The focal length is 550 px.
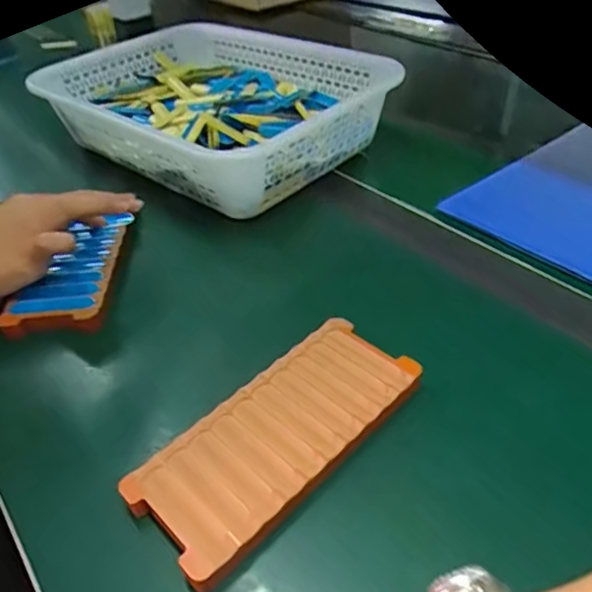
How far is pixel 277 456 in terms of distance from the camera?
30.1 centimetres

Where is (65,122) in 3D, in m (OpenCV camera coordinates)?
(-0.275, -0.206, 0.653)

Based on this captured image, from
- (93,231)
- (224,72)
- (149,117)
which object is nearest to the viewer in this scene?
(93,231)

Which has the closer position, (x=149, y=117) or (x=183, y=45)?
(x=149, y=117)

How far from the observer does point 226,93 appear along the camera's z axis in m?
0.675

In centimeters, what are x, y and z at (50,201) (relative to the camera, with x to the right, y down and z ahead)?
(-19.2, -7.4, 42.9)

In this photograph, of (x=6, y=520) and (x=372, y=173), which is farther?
(x=372, y=173)

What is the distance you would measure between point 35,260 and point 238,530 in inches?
10.40

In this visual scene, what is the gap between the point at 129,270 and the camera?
510 mm

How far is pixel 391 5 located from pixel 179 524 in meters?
1.532

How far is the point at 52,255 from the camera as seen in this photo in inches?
16.67

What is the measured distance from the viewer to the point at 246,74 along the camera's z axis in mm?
705

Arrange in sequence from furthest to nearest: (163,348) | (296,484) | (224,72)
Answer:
(224,72) > (163,348) > (296,484)

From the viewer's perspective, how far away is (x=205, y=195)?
0.512 meters

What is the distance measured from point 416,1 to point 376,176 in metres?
0.482

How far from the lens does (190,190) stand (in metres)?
0.529

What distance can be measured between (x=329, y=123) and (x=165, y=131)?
21.2 cm

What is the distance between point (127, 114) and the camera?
0.668m

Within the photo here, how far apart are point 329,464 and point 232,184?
27.8cm

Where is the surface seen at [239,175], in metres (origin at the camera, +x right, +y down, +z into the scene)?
(-0.049, -0.104, 0.473)

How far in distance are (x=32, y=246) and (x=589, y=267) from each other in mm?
467

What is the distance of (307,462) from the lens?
0.978 feet

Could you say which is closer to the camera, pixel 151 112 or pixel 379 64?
pixel 379 64
